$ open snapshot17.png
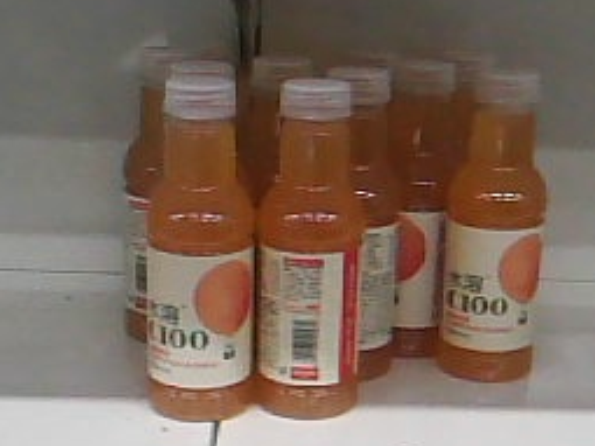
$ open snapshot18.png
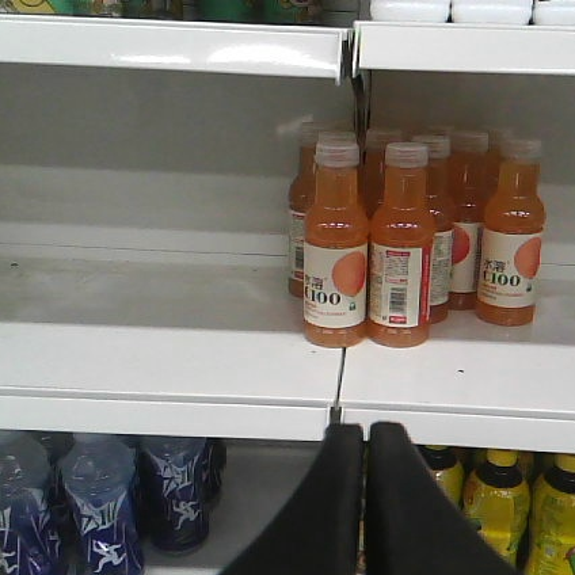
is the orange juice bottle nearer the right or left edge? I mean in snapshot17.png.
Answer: right
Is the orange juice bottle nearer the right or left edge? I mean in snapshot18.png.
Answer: right
